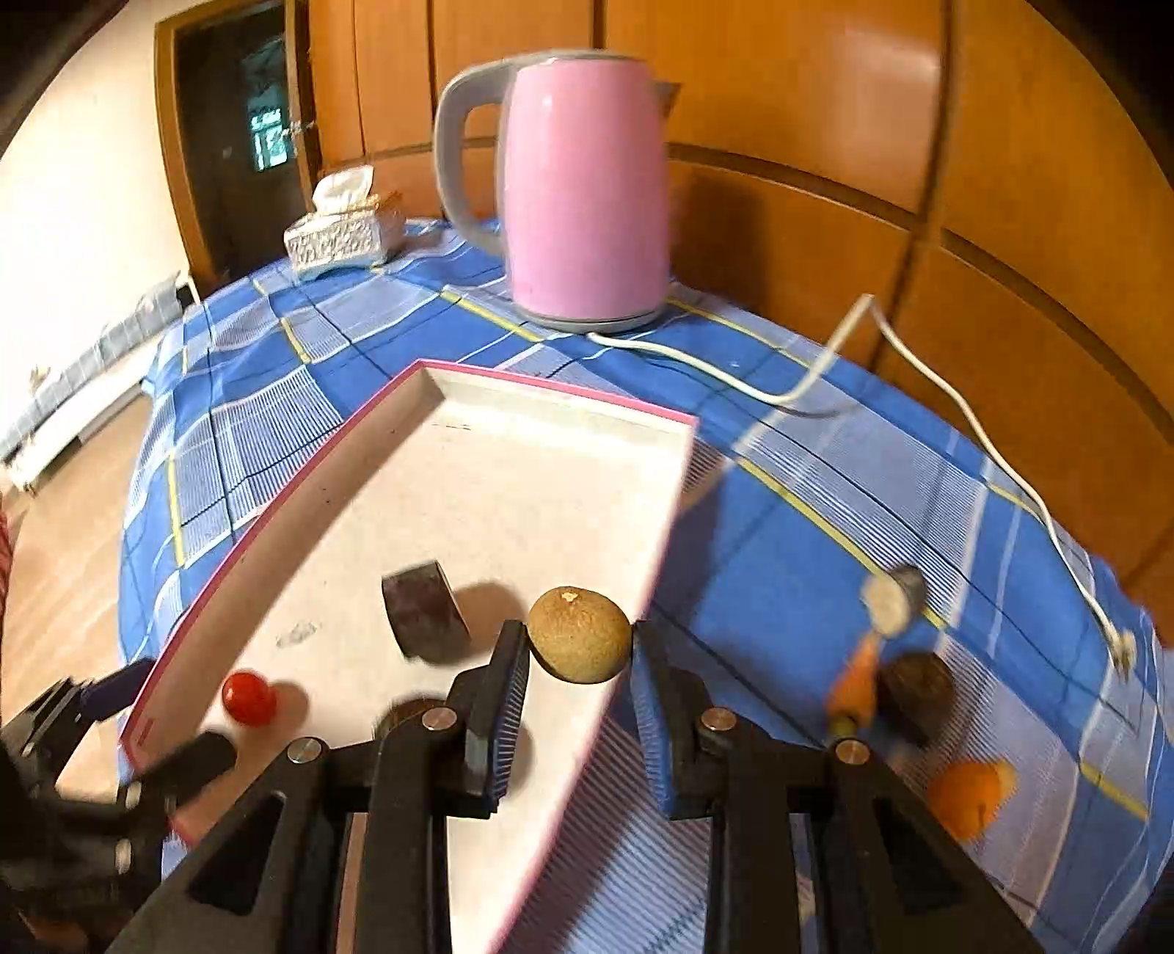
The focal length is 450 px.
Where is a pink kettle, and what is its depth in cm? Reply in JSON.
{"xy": [580, 197], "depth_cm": 27.0}
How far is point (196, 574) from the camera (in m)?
0.198
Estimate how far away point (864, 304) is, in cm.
24.4
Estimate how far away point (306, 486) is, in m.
0.215
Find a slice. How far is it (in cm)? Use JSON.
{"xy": [891, 599], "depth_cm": 18.0}
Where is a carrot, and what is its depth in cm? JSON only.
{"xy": [855, 680], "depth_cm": 16.2}
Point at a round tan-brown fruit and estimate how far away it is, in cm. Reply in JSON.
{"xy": [580, 643], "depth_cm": 11.2}
